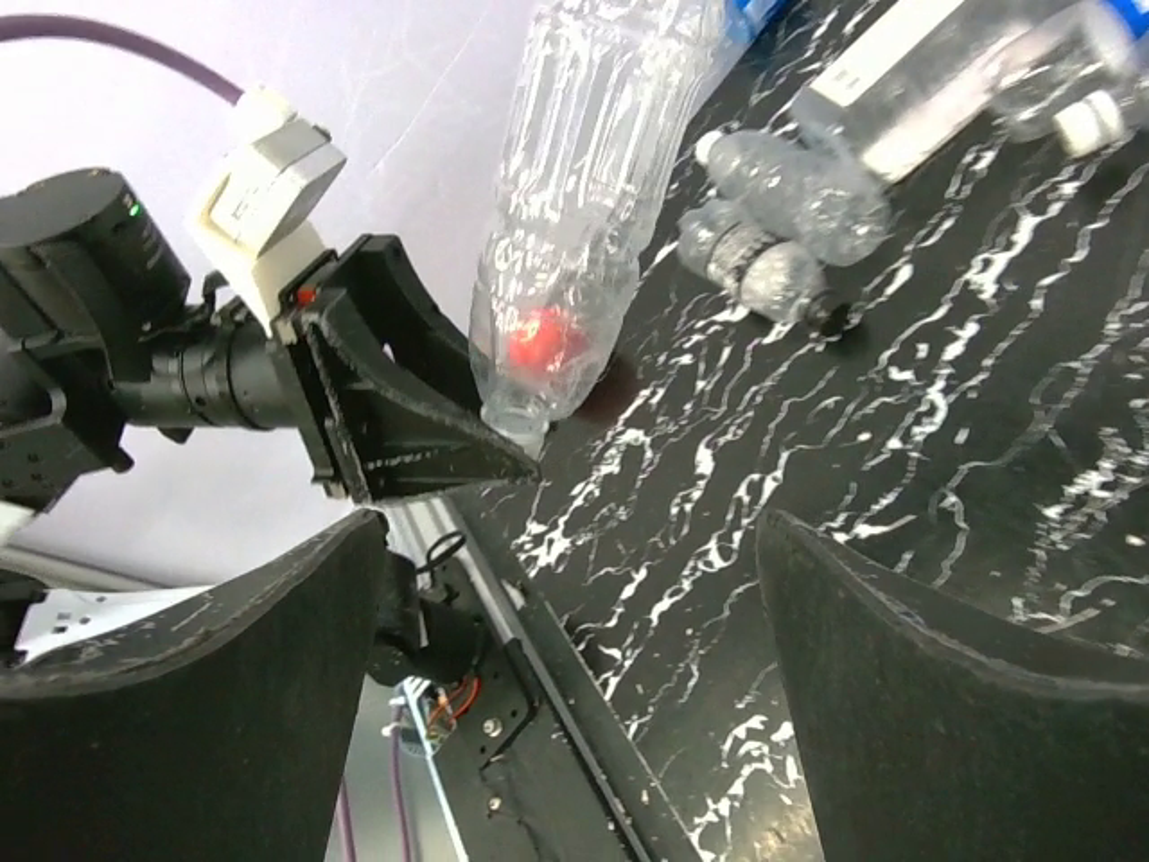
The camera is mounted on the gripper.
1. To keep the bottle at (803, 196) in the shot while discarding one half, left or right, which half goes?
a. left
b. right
a
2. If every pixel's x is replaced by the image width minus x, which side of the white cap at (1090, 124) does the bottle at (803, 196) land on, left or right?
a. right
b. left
a
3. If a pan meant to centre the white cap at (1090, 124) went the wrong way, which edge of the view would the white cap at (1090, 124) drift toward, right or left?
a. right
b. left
a
